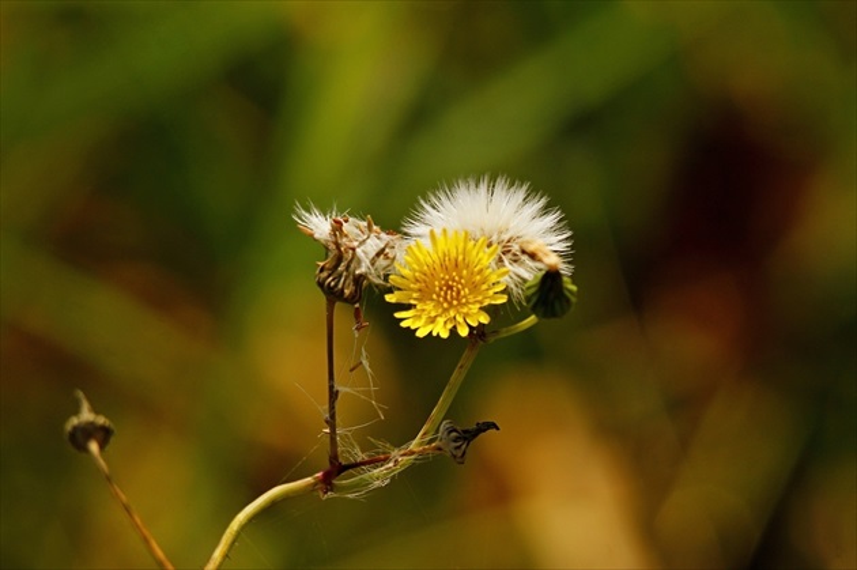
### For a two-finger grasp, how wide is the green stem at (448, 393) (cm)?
About 0.2 cm

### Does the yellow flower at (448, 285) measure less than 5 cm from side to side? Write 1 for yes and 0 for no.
1

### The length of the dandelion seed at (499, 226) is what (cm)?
About 3.0 cm

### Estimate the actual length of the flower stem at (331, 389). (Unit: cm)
About 3.2 cm

